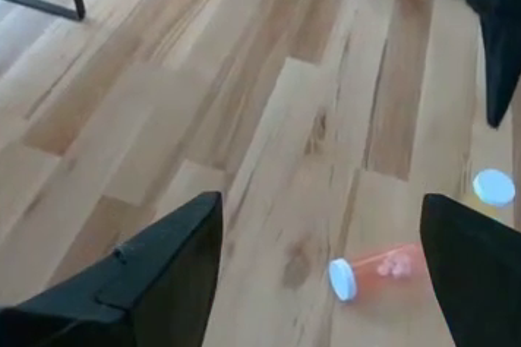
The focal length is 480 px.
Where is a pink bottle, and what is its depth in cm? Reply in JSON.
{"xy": [365, 275], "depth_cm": 33.5}
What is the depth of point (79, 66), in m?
0.423
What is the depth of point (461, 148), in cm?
41.5
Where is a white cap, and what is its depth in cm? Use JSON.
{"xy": [495, 189], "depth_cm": 31.8}
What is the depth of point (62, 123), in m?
0.384
